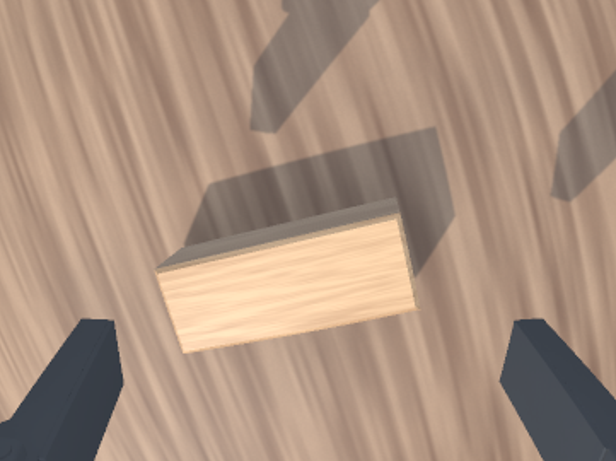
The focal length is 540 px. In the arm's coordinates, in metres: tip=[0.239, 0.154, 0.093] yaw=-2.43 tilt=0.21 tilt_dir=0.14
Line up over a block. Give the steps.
Block: pixel (290, 279)
Spot straight below the gripper: (329, 309)
Offset right in the picture: about -0.010 m
Offset up in the picture: about 0.008 m
Picture right, in the arm's axes = (cos(yaw), sin(yaw)) = (cos(-2.43), sin(-2.43)) = (-0.757, -0.653)
Picture up, in the arm's axes = (-sin(yaw), cos(yaw)) = (0.653, -0.757)
Move = offset right * picture right + offset up * picture up = -0.010 * (-0.757, -0.653) + 0.008 * (0.653, -0.757) = (0.013, 0.000) m
Target = tip + move = (0.239, 0.154) + (0.013, 0.000) = (0.252, 0.154) m
Length of the move = sqrt(0.013^2 + 0.000^2) = 0.013 m
Lined up before moving (within 0.02 m)? 0.013 < 0.02, so yes
